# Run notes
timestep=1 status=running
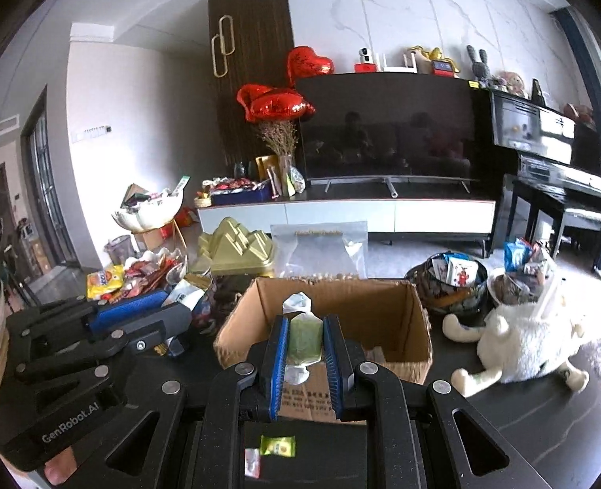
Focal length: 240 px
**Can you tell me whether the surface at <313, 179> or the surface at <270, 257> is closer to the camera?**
surface at <270, 257>

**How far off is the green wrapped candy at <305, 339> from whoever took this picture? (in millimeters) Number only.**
112

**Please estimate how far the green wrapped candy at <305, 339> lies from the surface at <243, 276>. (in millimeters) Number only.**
413

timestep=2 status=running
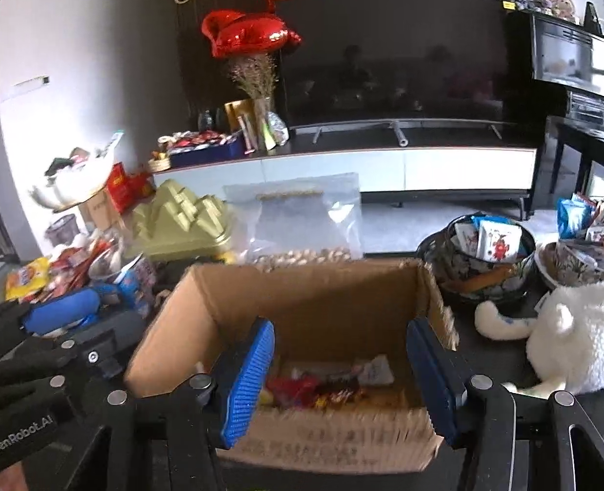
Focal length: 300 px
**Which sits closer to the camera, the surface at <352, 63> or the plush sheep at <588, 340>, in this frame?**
plush sheep at <588, 340>

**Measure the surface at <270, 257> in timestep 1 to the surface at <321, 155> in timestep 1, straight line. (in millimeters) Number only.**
1202

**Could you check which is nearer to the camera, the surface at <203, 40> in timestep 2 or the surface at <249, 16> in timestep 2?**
surface at <249, 16> in timestep 2

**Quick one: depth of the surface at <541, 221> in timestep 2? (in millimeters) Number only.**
1175

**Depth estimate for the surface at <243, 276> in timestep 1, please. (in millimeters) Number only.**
506

